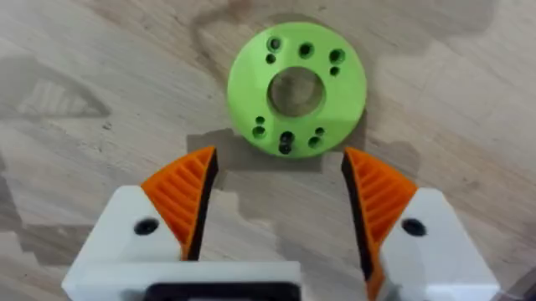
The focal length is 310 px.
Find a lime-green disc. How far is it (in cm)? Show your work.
Position in the image: (296, 44)
Opposite edges: (228, 90), (365, 90)
Apparent size = 365 - 228 = 137 px
Physical size ≈ 8.7 cm
Distance = focal length * physical size / apparent size = 310 * 8.7 / 137 = 19.7 cm
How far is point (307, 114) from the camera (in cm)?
21.3
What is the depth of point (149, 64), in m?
0.21
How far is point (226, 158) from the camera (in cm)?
23.3
